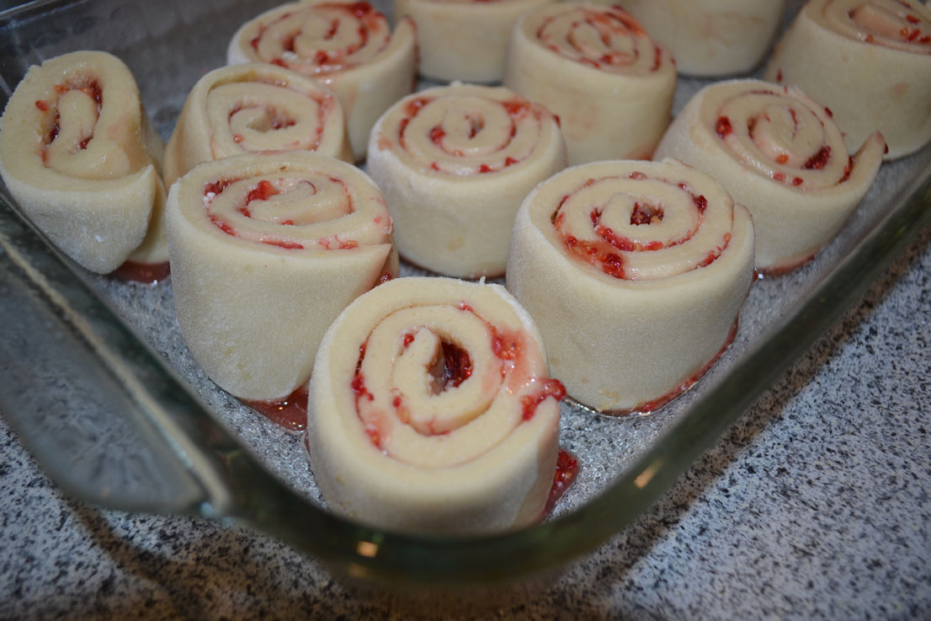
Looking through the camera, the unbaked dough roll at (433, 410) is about 21.4 cm away.
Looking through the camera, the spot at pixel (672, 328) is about 23.9 cm away.
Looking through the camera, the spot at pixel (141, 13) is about 31.2 cm away.
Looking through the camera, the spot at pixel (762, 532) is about 22.6 cm away.
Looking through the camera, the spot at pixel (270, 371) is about 24.5 cm away.
